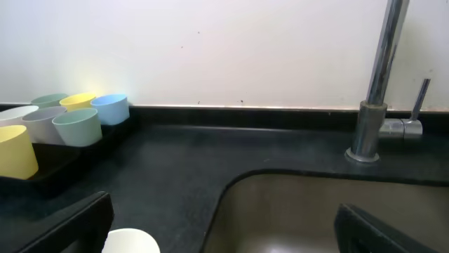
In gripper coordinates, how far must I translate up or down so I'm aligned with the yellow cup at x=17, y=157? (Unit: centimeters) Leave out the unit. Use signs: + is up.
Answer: -14.2
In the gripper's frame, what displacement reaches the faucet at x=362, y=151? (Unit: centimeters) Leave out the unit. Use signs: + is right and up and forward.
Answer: 22.1, -13.2, 24.4
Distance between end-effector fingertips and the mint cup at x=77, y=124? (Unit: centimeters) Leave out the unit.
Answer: 40.1
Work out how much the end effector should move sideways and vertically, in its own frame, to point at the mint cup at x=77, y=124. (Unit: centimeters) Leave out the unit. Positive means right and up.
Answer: -26.2, -10.7
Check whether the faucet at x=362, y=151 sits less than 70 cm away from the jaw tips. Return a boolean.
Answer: True
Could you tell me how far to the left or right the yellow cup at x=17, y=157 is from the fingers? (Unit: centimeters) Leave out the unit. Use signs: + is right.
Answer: -34.3
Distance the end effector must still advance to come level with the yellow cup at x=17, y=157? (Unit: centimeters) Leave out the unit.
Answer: 23.2
